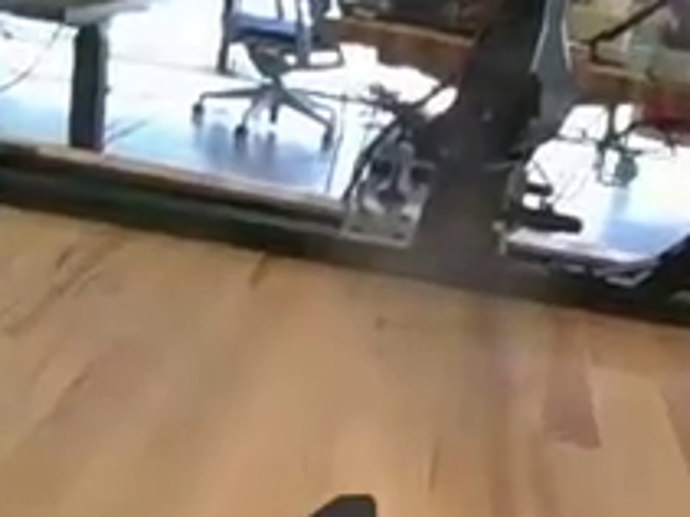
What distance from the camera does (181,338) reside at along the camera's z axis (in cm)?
61.2

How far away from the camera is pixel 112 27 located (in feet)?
8.794

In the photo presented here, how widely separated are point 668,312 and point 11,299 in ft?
1.451

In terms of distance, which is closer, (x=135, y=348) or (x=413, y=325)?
(x=135, y=348)

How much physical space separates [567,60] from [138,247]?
32.2cm

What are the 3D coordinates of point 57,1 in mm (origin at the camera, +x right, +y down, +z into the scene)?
(-602, -542, 2448)

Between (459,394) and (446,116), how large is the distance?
24.1 centimetres

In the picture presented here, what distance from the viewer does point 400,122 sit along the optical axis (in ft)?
2.493

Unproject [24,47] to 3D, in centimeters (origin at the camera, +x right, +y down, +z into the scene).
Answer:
(-114.8, -75.8, 418.1)

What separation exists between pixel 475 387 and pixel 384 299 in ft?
0.471

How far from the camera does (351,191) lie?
0.823m

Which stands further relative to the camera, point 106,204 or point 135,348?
point 106,204

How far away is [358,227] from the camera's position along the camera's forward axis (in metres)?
0.795

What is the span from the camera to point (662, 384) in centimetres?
63.3

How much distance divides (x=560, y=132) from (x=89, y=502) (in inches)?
18.11

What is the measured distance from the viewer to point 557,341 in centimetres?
68.5

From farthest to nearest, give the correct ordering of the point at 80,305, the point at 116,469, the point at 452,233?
the point at 452,233, the point at 80,305, the point at 116,469

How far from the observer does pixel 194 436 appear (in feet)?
1.640

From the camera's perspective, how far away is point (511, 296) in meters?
0.767

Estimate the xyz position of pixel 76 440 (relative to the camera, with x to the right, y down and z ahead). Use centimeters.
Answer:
(-11.7, 8.1, 48.4)

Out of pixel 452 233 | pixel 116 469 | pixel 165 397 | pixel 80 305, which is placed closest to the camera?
pixel 116 469

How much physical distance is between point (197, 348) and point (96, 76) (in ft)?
7.643
